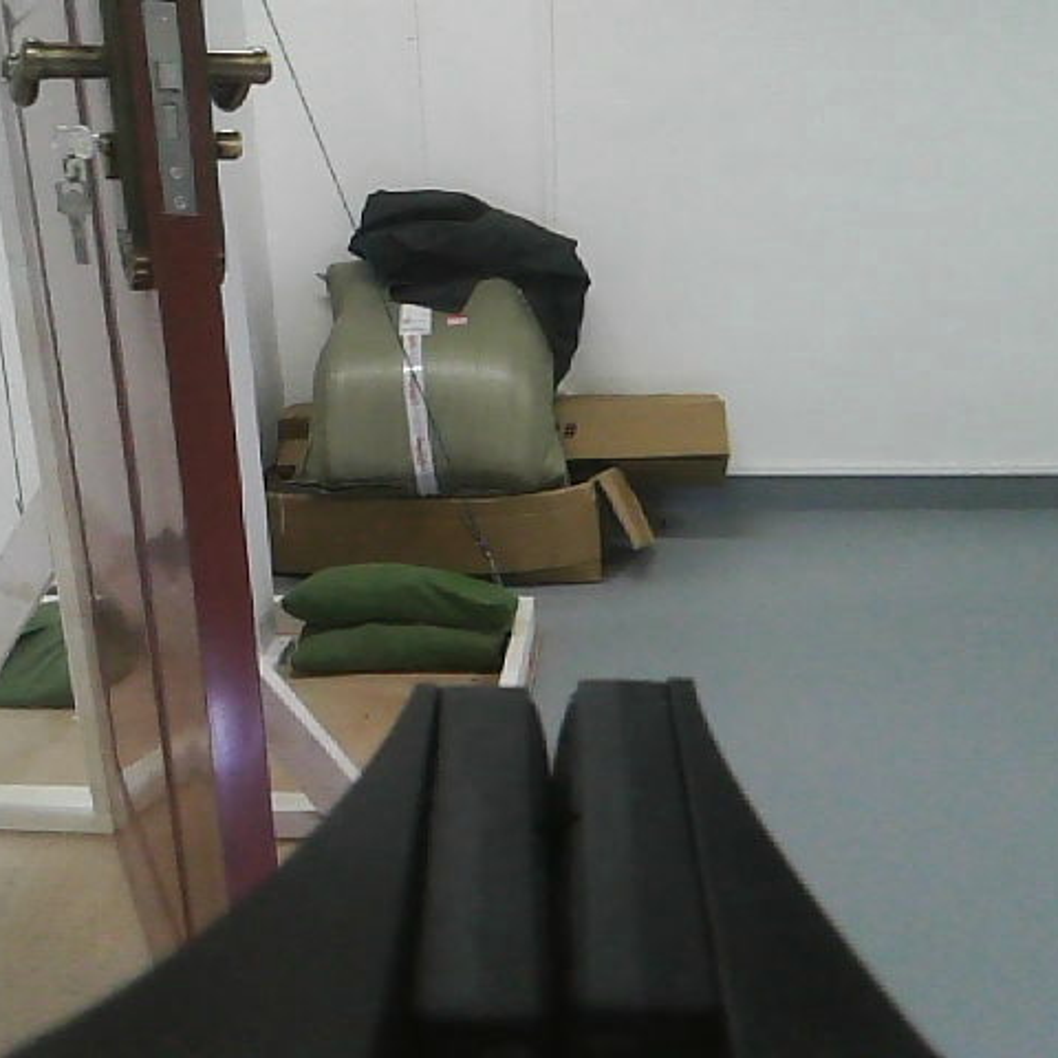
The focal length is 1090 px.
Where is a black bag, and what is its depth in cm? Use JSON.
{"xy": [472, 230], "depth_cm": 272.6}
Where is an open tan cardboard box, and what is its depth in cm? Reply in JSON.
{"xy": [435, 536], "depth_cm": 262.7}
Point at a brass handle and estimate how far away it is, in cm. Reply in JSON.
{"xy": [51, 71], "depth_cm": 73.5}
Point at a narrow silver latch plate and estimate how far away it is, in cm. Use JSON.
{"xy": [166, 120], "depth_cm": 75.8}
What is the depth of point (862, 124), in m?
2.823
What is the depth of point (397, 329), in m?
2.653
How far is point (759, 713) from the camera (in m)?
2.054
